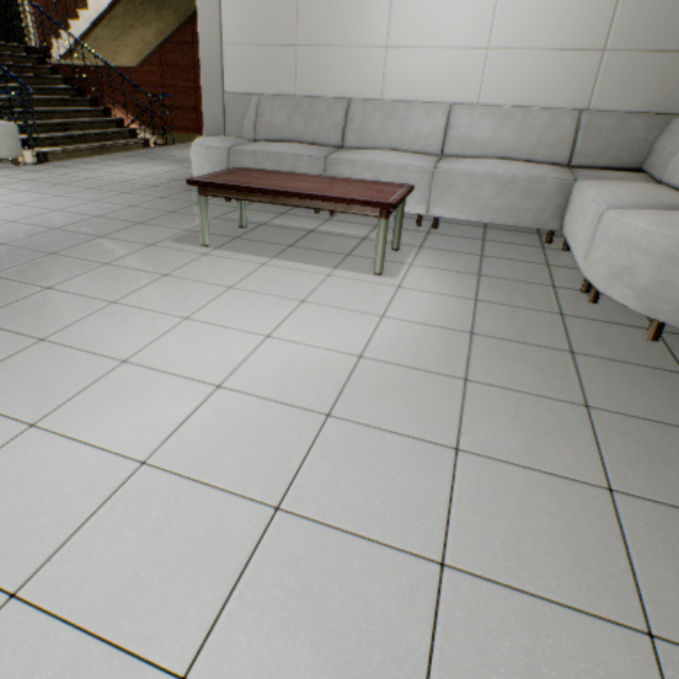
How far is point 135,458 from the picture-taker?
1592mm

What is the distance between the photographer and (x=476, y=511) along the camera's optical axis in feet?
5.01

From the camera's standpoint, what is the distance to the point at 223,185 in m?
3.31

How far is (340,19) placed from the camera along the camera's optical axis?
4.69 metres

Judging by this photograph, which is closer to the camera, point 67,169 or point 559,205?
point 559,205

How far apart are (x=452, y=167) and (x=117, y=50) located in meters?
10.1

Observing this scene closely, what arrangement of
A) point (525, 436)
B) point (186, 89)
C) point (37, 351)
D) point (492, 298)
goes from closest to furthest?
point (525, 436)
point (37, 351)
point (492, 298)
point (186, 89)

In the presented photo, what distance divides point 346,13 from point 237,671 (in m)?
5.47

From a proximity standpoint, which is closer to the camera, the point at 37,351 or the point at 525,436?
the point at 525,436

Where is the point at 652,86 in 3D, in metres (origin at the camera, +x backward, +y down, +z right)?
(-4.27, -2.30, 2.81)

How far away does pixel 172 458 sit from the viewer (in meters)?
1.61

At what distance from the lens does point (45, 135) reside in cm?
695

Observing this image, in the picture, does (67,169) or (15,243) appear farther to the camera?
(67,169)

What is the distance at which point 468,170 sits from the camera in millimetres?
4200

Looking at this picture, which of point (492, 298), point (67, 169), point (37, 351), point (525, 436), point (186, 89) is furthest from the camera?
point (186, 89)

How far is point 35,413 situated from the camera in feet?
5.74

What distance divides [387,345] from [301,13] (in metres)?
4.26

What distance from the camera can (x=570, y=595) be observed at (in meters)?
1.31

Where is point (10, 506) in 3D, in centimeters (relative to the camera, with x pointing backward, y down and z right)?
(-138, 50, -100)

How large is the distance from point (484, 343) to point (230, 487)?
5.16ft

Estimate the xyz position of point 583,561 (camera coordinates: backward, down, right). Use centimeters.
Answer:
(-140, 62, 69)

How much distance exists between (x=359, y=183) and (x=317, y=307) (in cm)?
134

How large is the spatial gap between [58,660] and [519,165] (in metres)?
4.59
